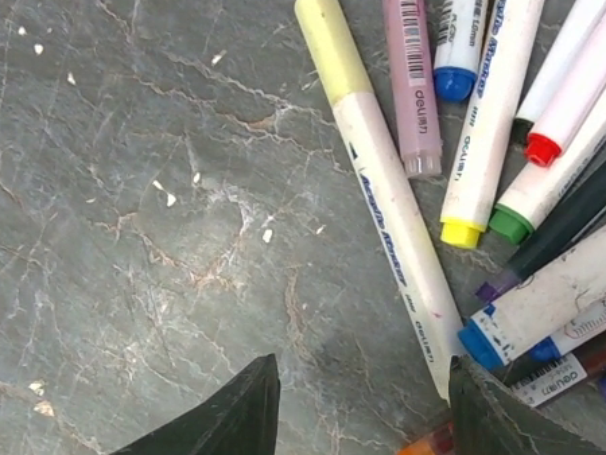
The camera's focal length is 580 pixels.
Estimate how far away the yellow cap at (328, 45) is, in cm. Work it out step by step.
Physical size ≈ 1.2 cm
Endpoints: (311, 52), (351, 36)
Size in pixels = √((351 − 311)² + (52 − 36)²) = 43 px
Depth = focal length × physical size ÷ size in pixels = 580 × 1.2 ÷ 43 = 16.2 cm
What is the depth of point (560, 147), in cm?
14.5
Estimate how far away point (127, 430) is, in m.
0.18
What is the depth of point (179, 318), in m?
0.18
